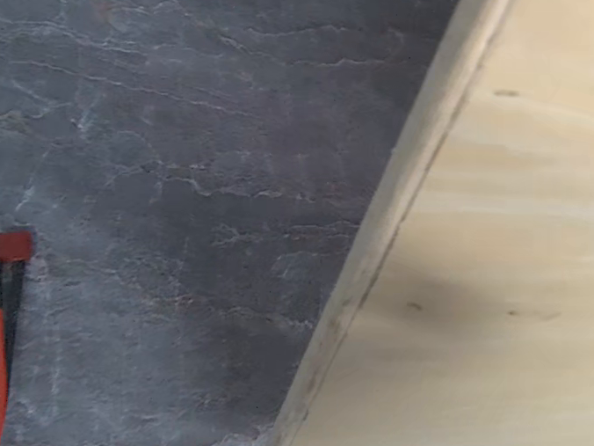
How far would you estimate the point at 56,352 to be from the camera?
0.865 feet

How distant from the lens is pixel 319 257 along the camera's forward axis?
0.30 meters

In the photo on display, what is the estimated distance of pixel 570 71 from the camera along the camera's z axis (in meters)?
0.07

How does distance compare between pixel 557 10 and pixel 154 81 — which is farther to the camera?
pixel 154 81

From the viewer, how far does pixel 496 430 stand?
0.17m

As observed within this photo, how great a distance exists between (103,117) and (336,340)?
0.21 metres

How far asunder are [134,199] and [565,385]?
206 mm

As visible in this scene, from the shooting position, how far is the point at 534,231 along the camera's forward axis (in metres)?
0.10

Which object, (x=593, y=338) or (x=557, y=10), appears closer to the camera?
(x=557, y=10)

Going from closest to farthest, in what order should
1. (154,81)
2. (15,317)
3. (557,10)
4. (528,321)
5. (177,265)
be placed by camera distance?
(557,10) < (528,321) < (15,317) < (177,265) < (154,81)

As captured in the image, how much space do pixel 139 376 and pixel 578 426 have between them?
178 mm

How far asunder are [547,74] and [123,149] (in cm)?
24.8

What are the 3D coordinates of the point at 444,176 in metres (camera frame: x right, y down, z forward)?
(0.023, -0.007, 0.086)

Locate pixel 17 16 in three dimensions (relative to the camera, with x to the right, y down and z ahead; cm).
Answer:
(-13.2, -9.5, 29.8)

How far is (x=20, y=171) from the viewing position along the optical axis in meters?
0.28

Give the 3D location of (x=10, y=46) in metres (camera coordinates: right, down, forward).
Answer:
(-0.133, -0.080, 0.294)

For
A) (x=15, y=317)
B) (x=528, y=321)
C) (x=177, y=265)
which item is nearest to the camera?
(x=528, y=321)

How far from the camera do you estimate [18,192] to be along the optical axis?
0.28 metres

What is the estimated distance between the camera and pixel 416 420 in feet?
0.50

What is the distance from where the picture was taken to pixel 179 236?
0.29 meters

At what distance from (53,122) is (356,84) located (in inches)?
6.18
